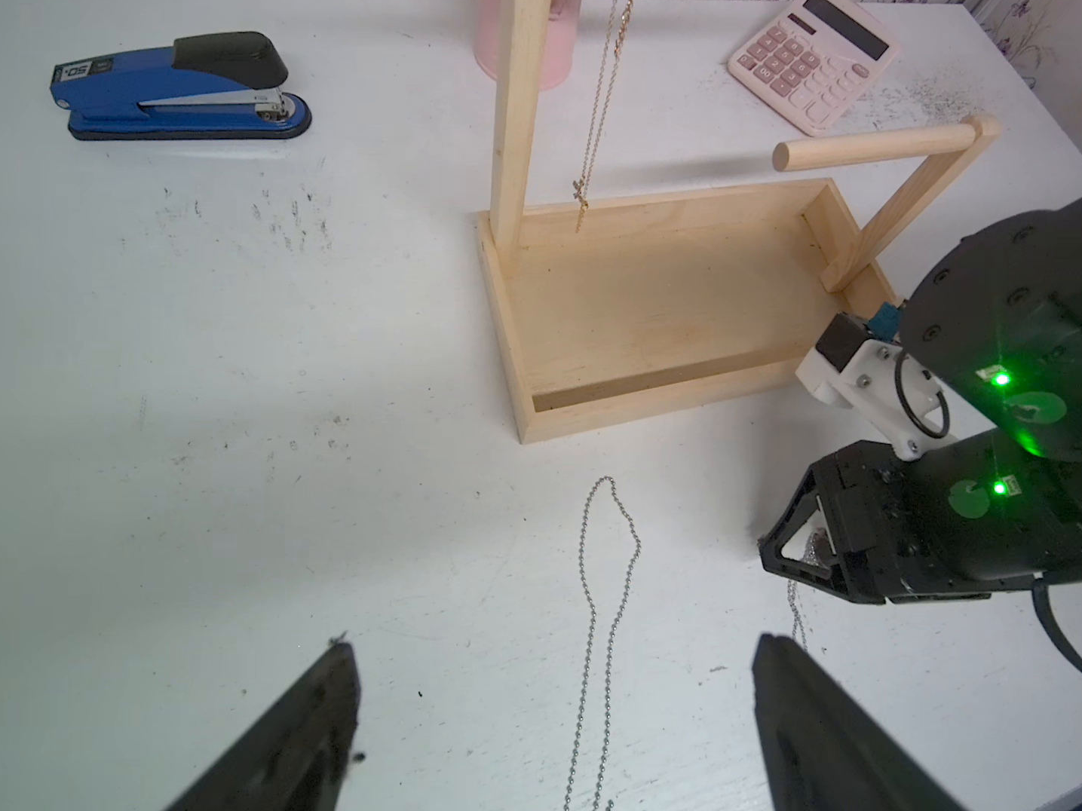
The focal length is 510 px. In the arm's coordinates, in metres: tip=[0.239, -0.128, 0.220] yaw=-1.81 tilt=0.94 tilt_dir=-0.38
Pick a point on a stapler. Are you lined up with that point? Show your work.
Stapler: pixel (194, 89)
Spot straight below the gripper: (495, 650)
Gap right in the image ≈ -0.225 m
Gap up in the image ≈ 0.324 m
Image right, in the arm's axes = (cos(yaw), sin(yaw)) = (cos(-1.81), sin(-1.81)) = (-0.237, -0.972)
Image up, in the arm's axes = (-sin(yaw), cos(yaw)) = (0.972, -0.237)
Move = gap right * image right + gap up * image up = -0.225 * (-0.237, -0.972) + 0.324 * (0.972, -0.237) = (0.368, 0.142) m
Target = tip + move = (0.239, -0.128) + (0.368, 0.142) = (0.607, 0.014) m
Distance to move = sqrt(0.368^2 + 0.142^2) = 0.394 m
Lined up (within 0.02 m)? 0.394 >= 0.02, so no
